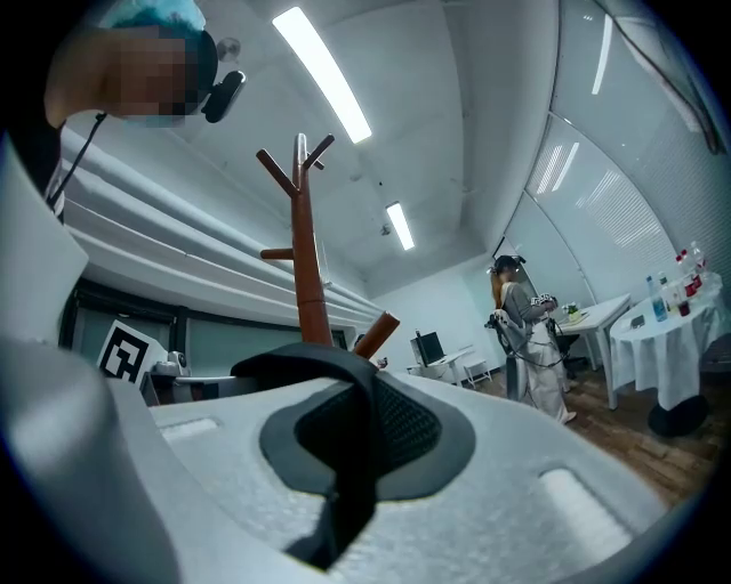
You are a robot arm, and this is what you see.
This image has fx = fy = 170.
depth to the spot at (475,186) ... 2.8 metres
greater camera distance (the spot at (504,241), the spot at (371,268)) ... the spot at (371,268)
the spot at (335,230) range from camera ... 3.2 metres
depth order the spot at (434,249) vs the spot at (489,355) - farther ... the spot at (434,249)
